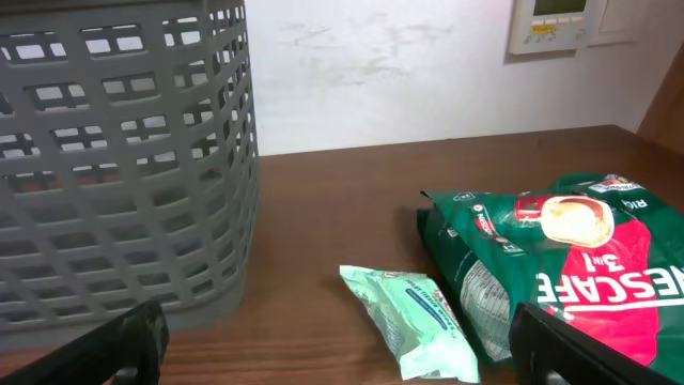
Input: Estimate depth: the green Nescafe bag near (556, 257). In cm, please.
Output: roughly 26.1 centimetres
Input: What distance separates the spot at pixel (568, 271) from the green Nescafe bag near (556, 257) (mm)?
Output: roughly 13 millimetres
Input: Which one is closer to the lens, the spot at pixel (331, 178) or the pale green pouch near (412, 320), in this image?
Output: the pale green pouch near (412, 320)
